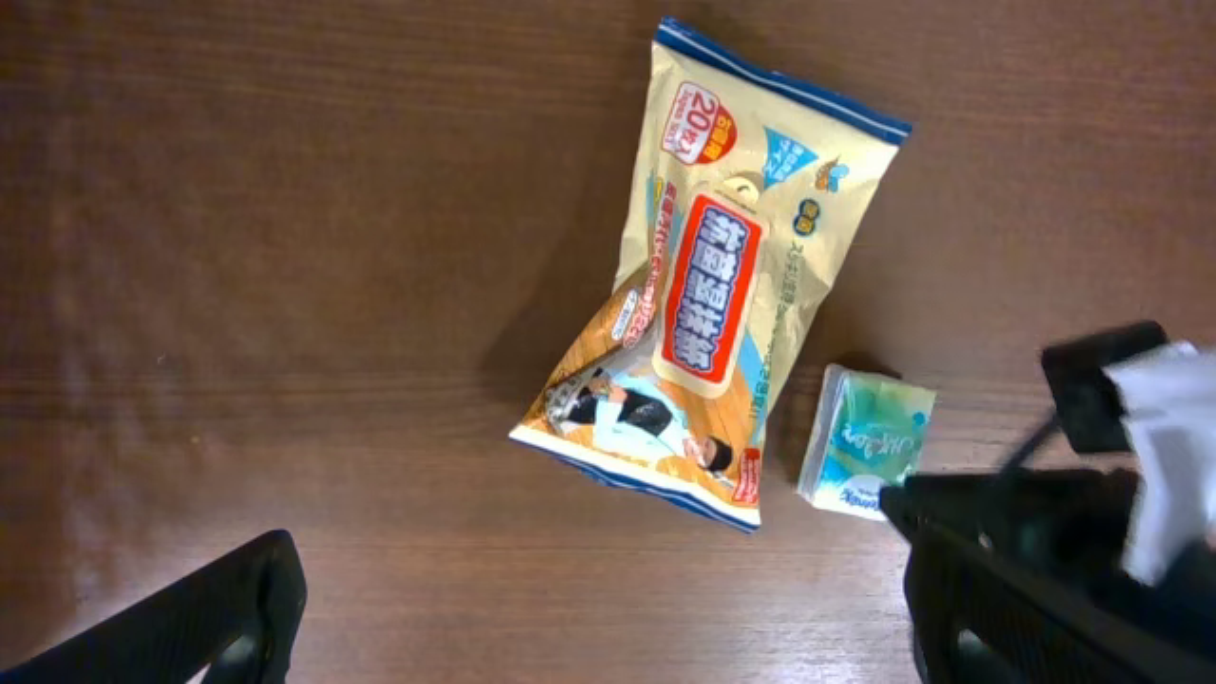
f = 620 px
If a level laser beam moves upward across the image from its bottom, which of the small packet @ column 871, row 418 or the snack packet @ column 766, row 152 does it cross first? The small packet.
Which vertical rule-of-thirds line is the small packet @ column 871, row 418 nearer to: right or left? Right.
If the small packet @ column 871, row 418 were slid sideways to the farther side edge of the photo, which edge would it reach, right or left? Left.
